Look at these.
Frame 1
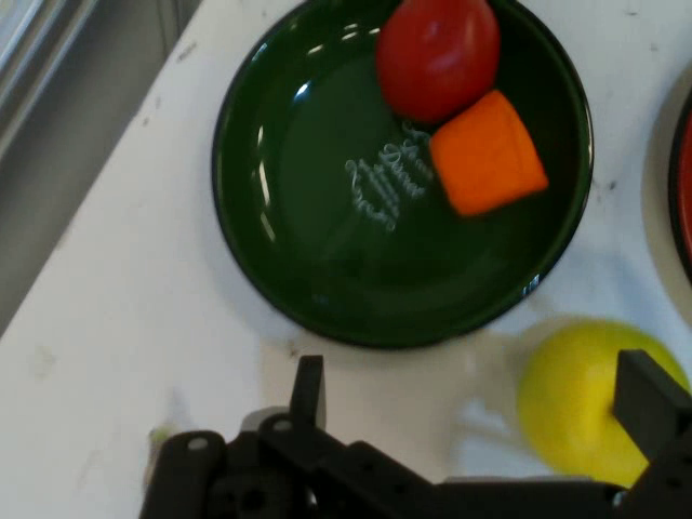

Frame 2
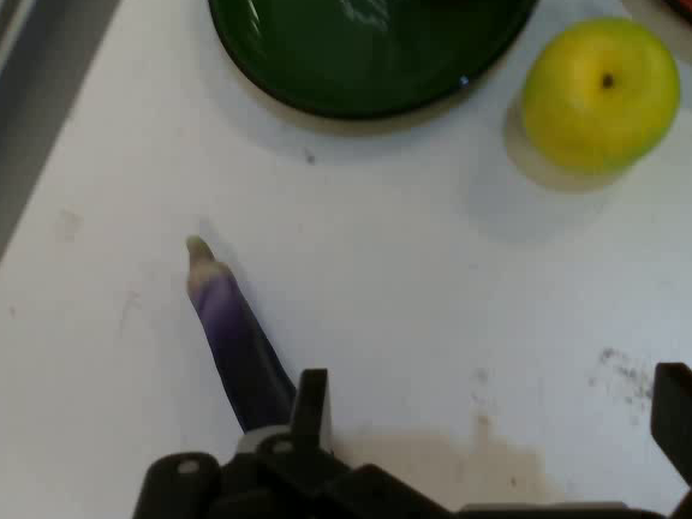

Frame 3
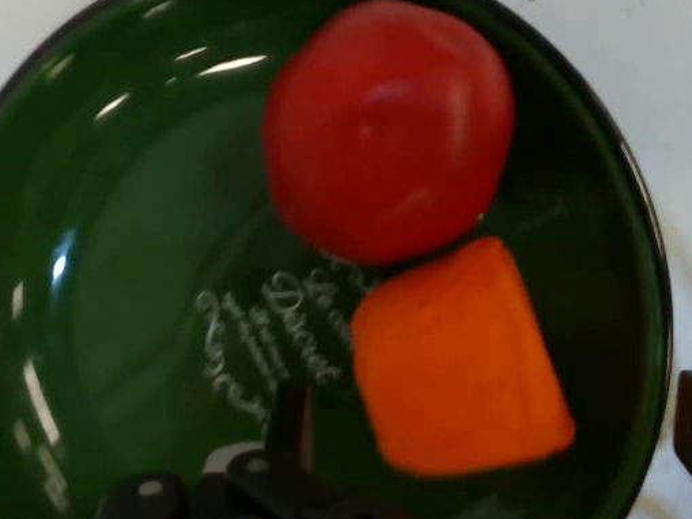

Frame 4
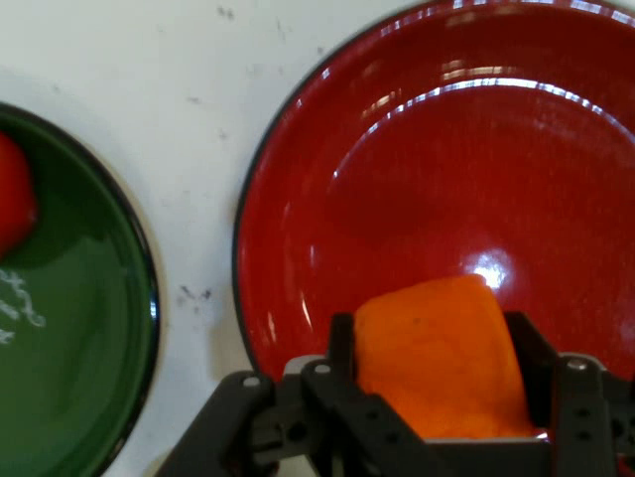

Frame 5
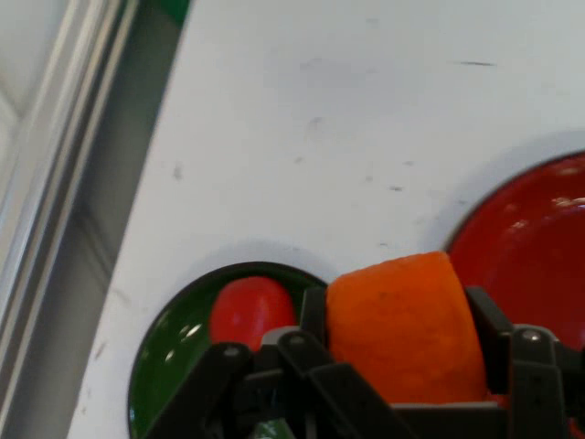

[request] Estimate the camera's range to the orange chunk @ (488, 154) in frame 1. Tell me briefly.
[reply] 34.8 centimetres, roughly.
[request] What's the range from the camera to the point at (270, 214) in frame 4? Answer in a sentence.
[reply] It's about 29.2 centimetres away.
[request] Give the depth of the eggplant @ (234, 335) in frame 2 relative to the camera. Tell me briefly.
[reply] Maybe 43.3 centimetres.
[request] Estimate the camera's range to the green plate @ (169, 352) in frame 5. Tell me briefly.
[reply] 48.6 centimetres, roughly.
